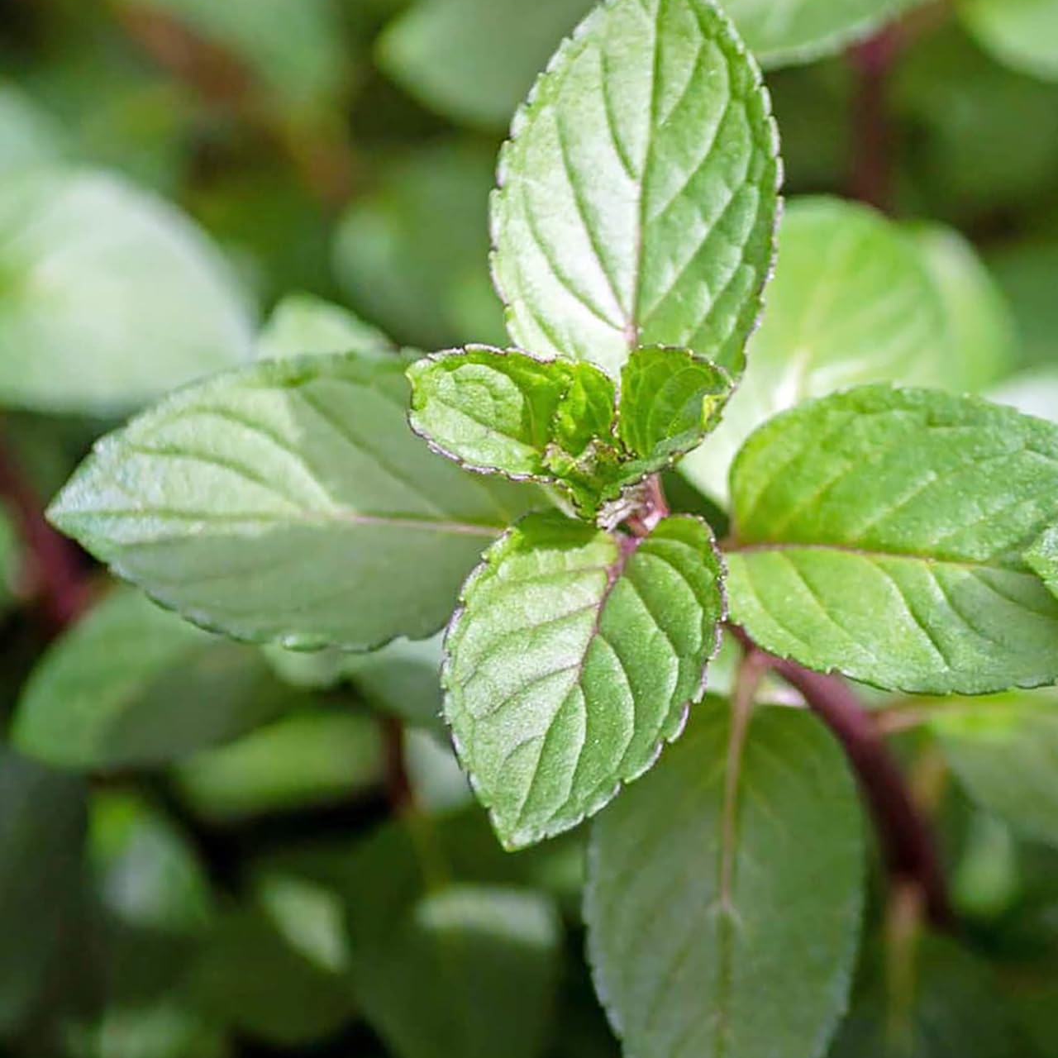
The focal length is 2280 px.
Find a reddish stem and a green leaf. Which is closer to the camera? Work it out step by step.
Reddish stem: at (878, 785), depth ~ 18.9 cm
Green leaf: at (288, 507), depth ~ 16.6 cm
Comparison: 16.6 < 18.9
Closer to the camera: green leaf
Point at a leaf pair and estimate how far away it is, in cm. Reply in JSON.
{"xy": [567, 416], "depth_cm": 15.9}
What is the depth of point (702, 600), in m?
0.153
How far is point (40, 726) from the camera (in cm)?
20.2
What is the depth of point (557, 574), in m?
0.158
